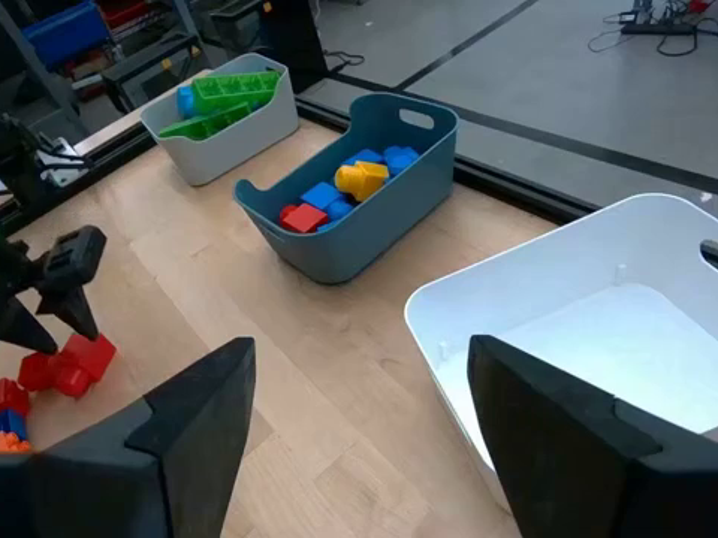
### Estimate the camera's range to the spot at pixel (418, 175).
42.9 centimeters

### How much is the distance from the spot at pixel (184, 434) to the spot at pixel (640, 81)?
254.1 centimeters

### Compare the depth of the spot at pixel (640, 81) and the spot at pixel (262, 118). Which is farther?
the spot at pixel (640, 81)

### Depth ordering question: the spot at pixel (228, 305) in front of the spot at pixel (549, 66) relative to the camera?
yes

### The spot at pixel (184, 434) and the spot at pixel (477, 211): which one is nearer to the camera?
the spot at pixel (184, 434)

